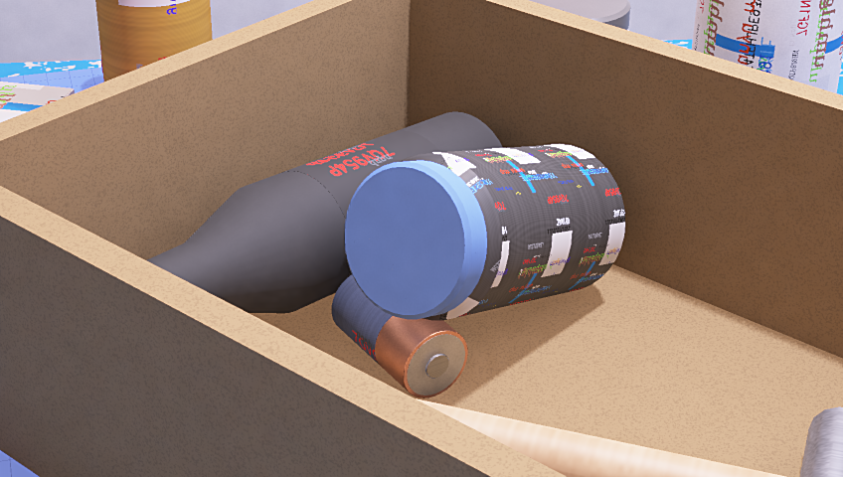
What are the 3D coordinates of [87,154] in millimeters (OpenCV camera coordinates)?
(-141, -35, 630)

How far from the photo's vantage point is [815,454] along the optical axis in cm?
57.6

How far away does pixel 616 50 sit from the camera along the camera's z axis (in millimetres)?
690

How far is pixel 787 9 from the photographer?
0.721 meters

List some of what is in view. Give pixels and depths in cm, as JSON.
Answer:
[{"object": "battery", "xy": [402, 343], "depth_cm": 63.1}]

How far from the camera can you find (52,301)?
539 millimetres

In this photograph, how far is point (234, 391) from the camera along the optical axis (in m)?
0.483

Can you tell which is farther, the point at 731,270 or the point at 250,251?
the point at 731,270

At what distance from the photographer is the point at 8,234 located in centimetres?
54.1

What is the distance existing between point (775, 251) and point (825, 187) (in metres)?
0.044

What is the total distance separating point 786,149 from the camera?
65.1 cm

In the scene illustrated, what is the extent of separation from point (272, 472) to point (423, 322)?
6.35 inches

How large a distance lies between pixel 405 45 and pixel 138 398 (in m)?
0.307

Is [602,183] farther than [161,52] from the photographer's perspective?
No

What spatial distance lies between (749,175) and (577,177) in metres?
0.077

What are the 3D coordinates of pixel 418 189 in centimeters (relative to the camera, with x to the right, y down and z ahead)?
(-0.1, -2.0, 60.4)

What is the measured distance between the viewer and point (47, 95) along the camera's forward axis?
847 millimetres

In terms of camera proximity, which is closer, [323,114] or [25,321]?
[25,321]
